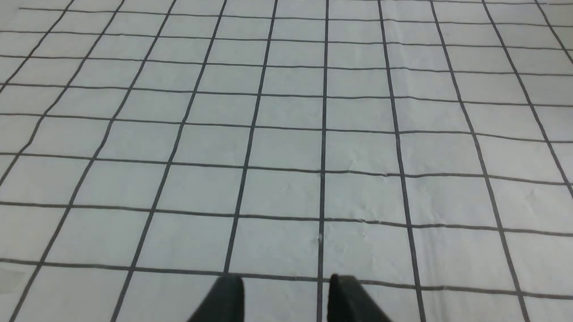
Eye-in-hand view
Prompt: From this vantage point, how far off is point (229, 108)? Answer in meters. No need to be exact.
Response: 0.36 meters.

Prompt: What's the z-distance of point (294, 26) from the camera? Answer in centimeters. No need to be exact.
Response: 46 centimeters.

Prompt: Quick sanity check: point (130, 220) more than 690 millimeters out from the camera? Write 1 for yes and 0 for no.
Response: 0

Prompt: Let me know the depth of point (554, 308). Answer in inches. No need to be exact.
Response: 10 inches.

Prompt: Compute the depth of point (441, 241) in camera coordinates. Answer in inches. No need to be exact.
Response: 11 inches.

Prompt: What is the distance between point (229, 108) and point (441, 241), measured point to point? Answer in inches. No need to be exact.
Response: 7 inches.

